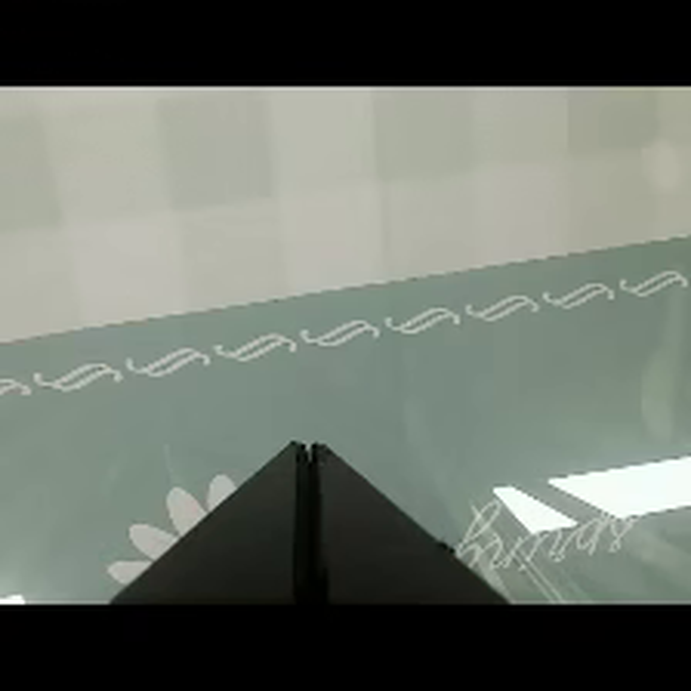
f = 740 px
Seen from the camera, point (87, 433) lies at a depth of 11.4 inches.
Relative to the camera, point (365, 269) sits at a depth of 11.5 inches.
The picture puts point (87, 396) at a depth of 11.3 inches.
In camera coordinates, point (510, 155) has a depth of 11.4 inches.
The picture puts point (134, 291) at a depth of 10.9 inches.
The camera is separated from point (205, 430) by 11.8 inches.
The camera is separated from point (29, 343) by 10.8 inches.
